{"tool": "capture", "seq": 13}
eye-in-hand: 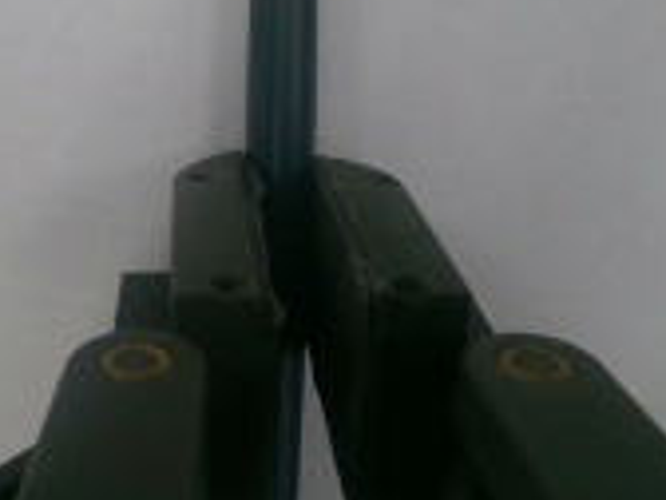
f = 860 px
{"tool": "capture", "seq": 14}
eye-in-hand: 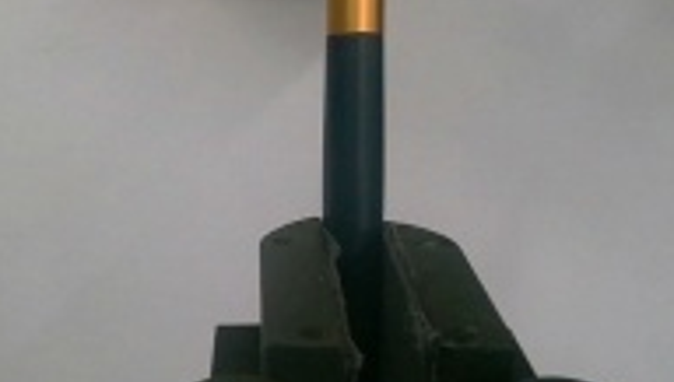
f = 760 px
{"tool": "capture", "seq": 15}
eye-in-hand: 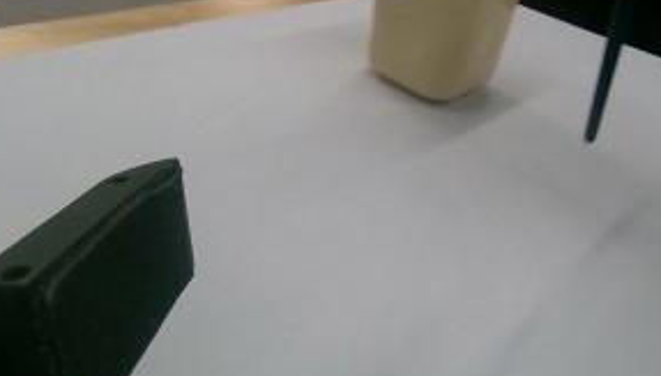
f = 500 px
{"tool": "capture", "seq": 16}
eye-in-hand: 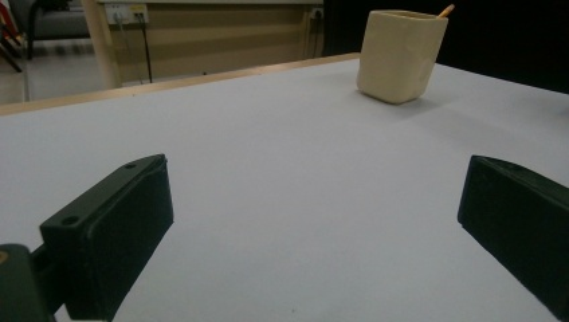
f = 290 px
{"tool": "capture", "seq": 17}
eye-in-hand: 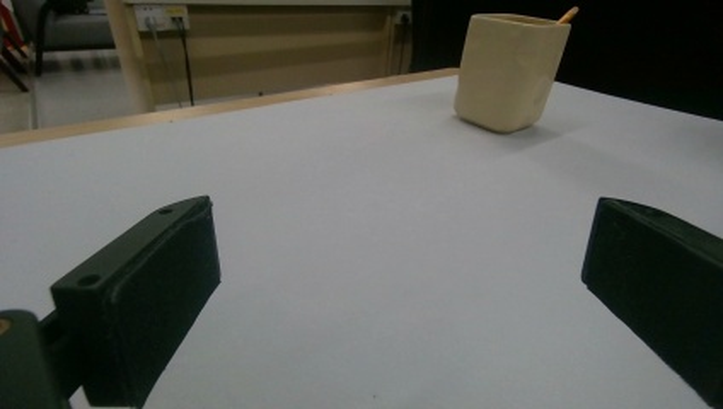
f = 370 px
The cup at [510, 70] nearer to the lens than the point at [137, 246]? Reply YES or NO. NO.
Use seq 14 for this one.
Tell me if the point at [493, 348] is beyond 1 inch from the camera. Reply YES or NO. YES.
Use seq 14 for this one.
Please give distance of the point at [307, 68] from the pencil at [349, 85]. distance from the point at [307, 68] to the pencil at [349, 85] is roughly 7.3 inches
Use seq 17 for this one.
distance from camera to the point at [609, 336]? From the look of it, the point at [609, 336] is 7.3 inches from the camera.
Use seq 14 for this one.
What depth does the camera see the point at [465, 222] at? The camera sees the point at [465, 222] at a depth of 9.6 inches.
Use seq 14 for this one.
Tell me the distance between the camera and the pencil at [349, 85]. The camera is separated from the pencil at [349, 85] by 3.7 inches.
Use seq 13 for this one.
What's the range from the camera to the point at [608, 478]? The camera sees the point at [608, 478] at a depth of 2.5 inches.
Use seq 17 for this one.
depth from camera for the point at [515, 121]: Measured from the camera, the point at [515, 121] is 15.6 inches away.
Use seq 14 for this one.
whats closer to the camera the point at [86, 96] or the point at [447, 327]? The point at [86, 96] and the point at [447, 327] differ in depth, and the closer of them is the point at [447, 327].
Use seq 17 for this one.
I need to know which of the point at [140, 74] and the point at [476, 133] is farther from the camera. Of the point at [140, 74] and the point at [476, 133], the one with the larger depth is the point at [140, 74].
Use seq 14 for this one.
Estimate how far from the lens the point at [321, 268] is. From where the picture was taken, the point at [321, 268] is about 3.6 inches away.
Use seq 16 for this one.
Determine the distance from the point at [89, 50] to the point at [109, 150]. The point at [89, 50] and the point at [109, 150] sit about 147.5 inches from each other.
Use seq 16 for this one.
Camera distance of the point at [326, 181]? The depth of the point at [326, 181] is 9.8 inches.
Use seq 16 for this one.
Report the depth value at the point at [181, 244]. Seen from the camera, the point at [181, 244] lies at a depth of 7.3 inches.
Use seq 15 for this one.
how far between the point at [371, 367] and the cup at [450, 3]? The point at [371, 367] and the cup at [450, 3] are 9.1 inches apart.
